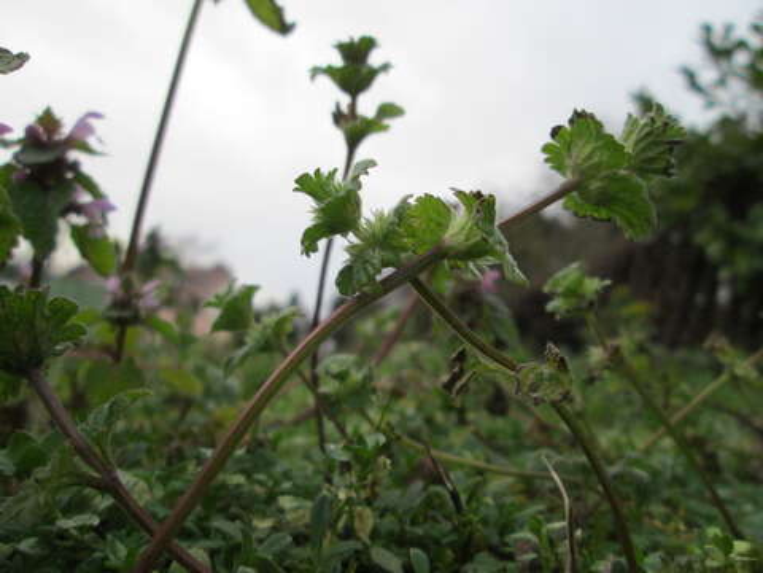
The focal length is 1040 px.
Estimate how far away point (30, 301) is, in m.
0.18
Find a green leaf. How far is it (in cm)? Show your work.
Position in the image: (374, 250)
Opposite edges: (344, 295), (406, 198)
Size in pixels = sqrt((406 - 344)^2 + (295 - 198)^2) = 115 px
Real size ≈ 2.0 cm
Distance from the camera = focal length * real size / size in pixels = 1040 * 2.0 / 115 = 18.1 cm
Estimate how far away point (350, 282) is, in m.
0.18
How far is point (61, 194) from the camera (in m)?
0.23
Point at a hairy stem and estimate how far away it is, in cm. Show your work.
Position in the image: (320, 309)
Opposite edges: (320, 446), (348, 147)
Size in pixels = sqrt((348 - 320)^2 + (446 - 147)^2) = 300 px
Real size ≈ 7.1 cm
Distance from the camera = focal length * real size / size in pixels = 1040 * 7.1 / 300 = 24.6 cm
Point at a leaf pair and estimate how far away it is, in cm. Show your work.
Position in the image: (402, 229)
Opposite edges: (313, 217), (507, 245)
Size in pixels = sqrt((507 - 313)^2 + (245 - 217)^2) = 196 px
Real size ≈ 3.4 cm
Distance from the camera = focal length * real size / size in pixels = 1040 * 3.4 / 196 = 18.0 cm
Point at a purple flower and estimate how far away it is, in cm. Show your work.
Position in the image: (137, 295)
Opposite edges: (107, 285), (161, 304)
Size in pixels = sqrt((161 - 107)^2 + (304 - 285)^2) = 57 px
Real size ≈ 1.5 cm
Distance from the camera = focal length * real size / size in pixels = 1040 * 1.5 / 57 = 27.4 cm
